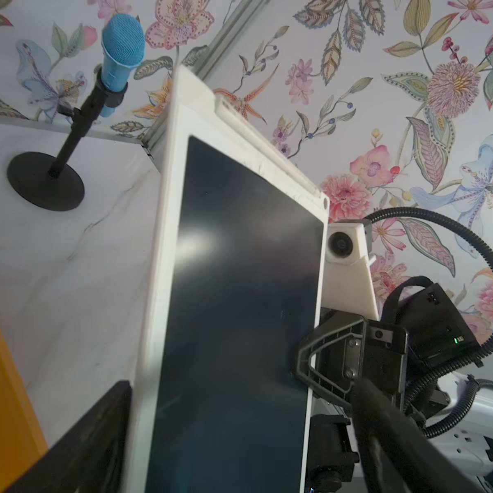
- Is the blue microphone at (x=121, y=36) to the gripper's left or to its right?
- left
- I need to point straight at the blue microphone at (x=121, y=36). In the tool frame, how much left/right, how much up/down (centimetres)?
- left: 14.1 centimeters and up: 14.0 centimeters
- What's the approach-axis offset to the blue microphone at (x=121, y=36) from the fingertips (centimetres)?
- ~31.7 centimeters
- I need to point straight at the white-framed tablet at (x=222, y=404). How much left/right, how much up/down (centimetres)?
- left: 1.0 centimeters and down: 2.5 centimeters
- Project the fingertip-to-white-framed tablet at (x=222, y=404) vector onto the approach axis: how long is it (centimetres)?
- ~1.4 centimeters
